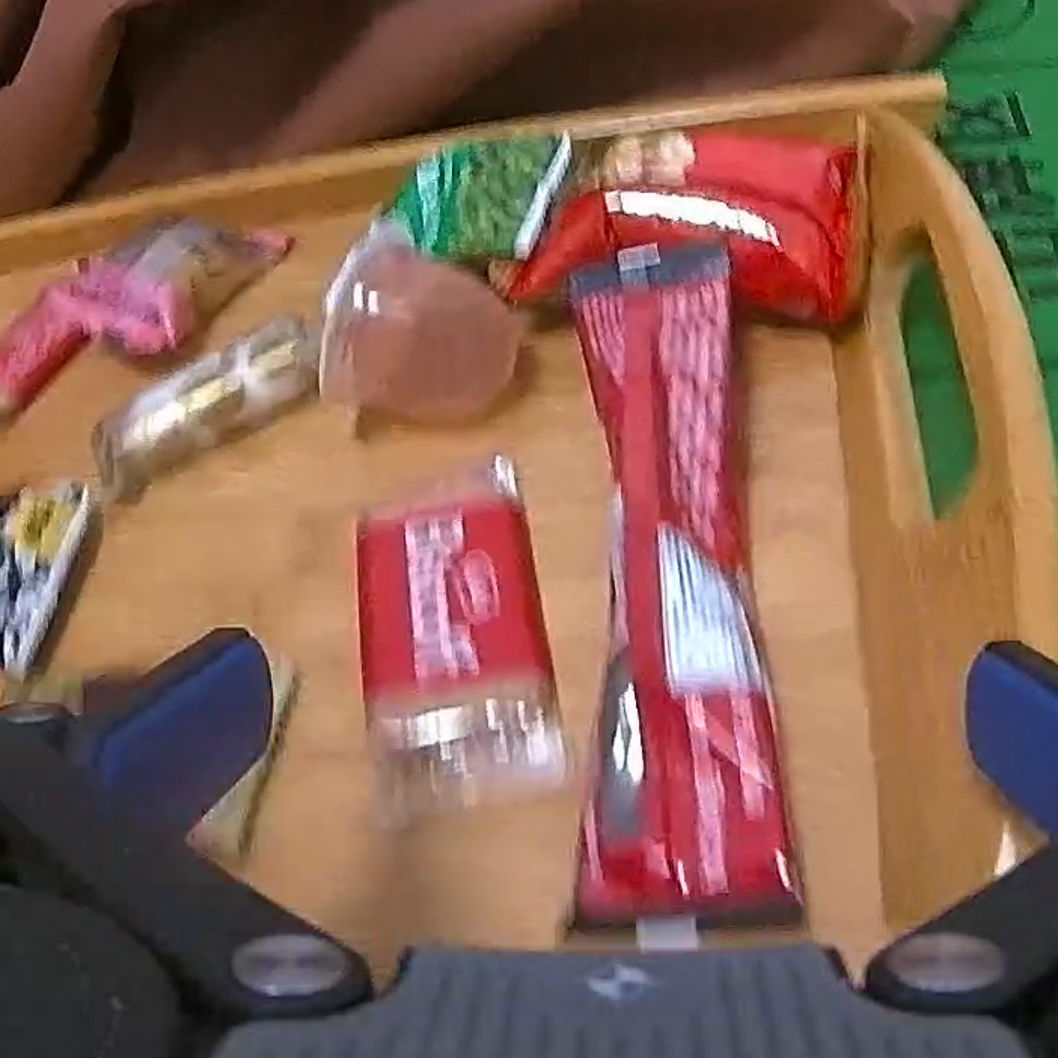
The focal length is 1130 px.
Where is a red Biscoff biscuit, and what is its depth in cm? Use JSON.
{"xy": [455, 602], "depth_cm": 21.2}
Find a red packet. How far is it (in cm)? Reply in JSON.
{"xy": [758, 234], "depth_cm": 25.2}
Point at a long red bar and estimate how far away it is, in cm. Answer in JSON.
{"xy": [672, 525], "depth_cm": 20.0}
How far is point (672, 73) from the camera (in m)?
0.330
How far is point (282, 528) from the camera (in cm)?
24.9
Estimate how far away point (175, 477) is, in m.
0.268
